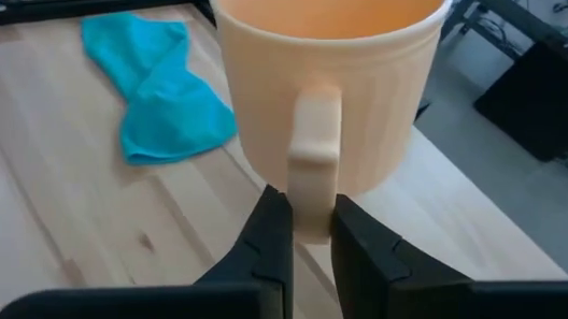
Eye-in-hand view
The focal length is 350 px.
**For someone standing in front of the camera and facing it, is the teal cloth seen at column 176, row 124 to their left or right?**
right

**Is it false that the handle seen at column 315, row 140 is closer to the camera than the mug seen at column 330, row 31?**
no

